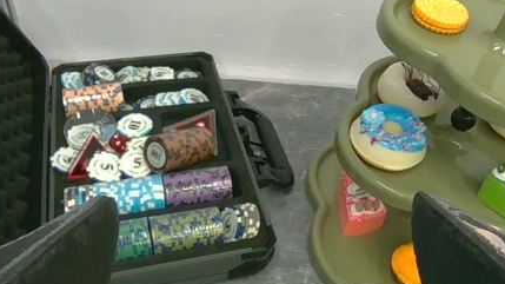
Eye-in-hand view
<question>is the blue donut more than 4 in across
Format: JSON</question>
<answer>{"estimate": false}</answer>
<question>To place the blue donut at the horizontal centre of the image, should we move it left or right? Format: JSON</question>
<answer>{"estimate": "left"}</answer>
